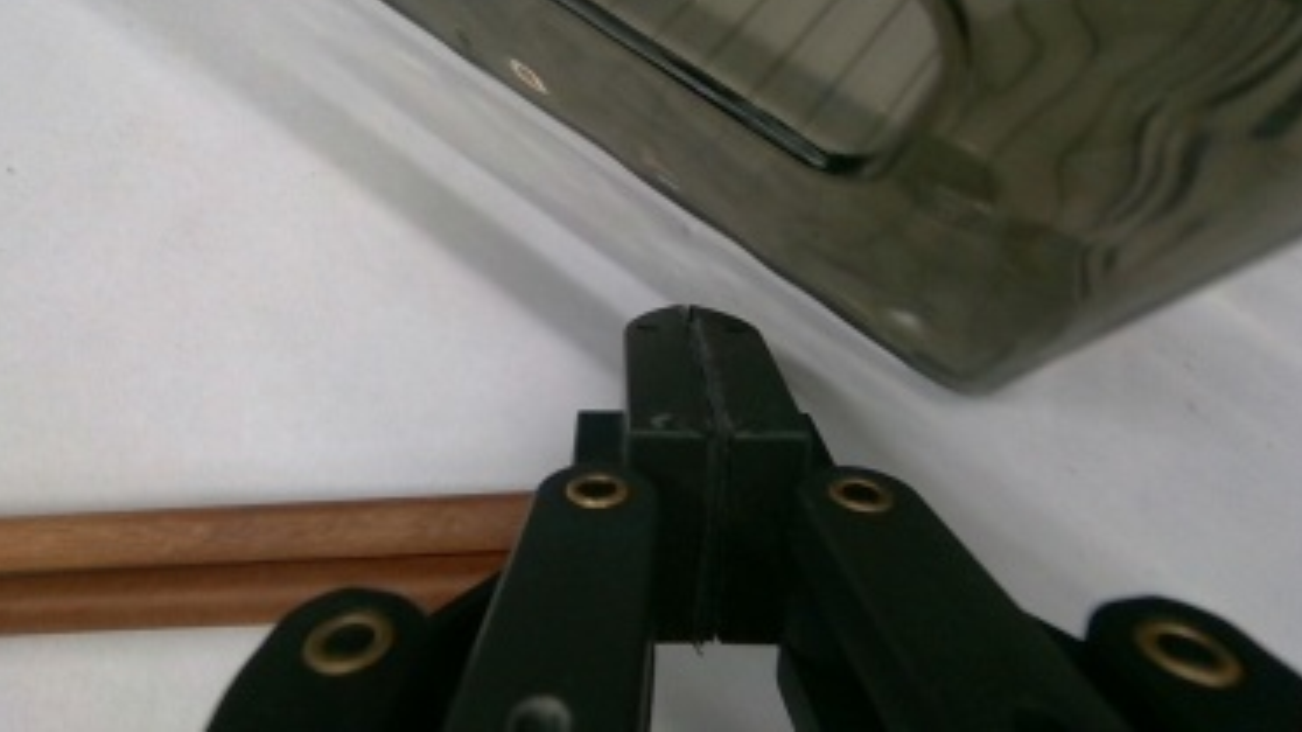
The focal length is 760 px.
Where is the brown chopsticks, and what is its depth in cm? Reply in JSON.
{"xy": [183, 565], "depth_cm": 10.3}
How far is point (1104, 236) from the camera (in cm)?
7.7
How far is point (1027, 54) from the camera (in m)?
0.066
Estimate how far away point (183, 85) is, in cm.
13.0
